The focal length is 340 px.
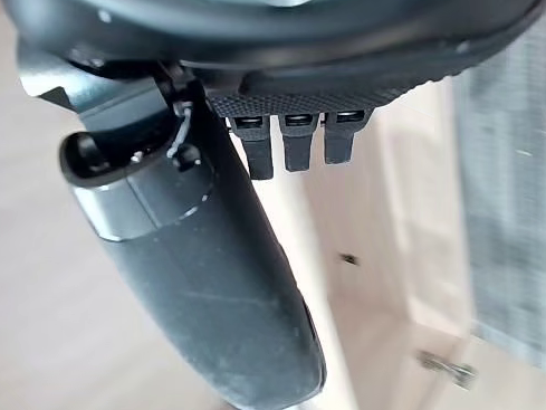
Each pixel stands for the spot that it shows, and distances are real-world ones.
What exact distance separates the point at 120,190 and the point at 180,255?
0.015m

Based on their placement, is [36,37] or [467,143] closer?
[36,37]

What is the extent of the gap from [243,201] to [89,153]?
0.094 feet

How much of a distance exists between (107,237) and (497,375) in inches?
32.13

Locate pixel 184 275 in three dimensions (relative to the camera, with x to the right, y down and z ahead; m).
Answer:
(-0.016, 0.013, 0.061)

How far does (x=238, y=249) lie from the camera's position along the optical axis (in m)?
0.063

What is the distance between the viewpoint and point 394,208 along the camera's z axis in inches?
26.54

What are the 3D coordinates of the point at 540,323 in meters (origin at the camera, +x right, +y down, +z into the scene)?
(0.555, 0.246, 0.734)

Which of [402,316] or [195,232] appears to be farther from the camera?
[402,316]

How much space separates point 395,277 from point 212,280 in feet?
2.469

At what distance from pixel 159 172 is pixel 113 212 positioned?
10 mm

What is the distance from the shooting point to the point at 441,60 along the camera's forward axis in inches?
2.23

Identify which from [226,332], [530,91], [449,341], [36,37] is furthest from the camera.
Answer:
[449,341]

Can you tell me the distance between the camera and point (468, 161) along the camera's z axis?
0.690 metres

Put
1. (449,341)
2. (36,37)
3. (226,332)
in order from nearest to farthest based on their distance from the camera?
1. (36,37)
2. (226,332)
3. (449,341)

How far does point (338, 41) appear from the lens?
1.93 inches

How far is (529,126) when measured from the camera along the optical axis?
596 millimetres

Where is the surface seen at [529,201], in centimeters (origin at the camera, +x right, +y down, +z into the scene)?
(46.8, -0.6, 64.7)

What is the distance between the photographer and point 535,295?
718mm

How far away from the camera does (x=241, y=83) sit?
2.41 inches

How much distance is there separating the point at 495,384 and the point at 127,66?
0.815 m

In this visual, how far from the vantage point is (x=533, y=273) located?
2.299ft

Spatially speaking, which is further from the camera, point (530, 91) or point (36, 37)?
point (530, 91)
